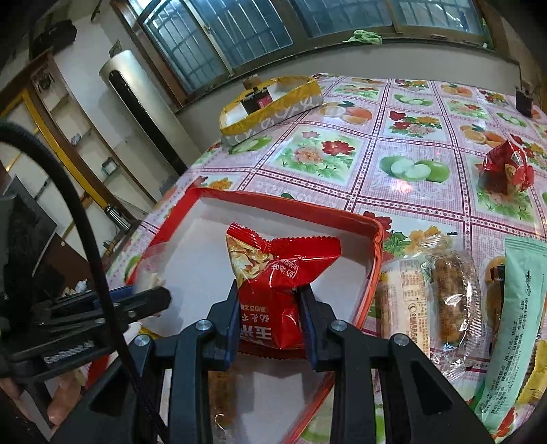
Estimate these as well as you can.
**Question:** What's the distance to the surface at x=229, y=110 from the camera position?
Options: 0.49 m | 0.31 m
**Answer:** 0.49 m

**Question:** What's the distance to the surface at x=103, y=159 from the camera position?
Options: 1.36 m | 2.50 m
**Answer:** 1.36 m

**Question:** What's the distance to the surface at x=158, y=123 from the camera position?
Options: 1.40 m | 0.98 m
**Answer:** 1.40 m

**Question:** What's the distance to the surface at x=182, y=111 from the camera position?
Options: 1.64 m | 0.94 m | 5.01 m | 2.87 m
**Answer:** 1.64 m

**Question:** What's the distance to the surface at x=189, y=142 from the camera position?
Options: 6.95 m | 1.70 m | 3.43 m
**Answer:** 1.70 m

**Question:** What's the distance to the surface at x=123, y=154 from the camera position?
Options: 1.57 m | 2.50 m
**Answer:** 1.57 m

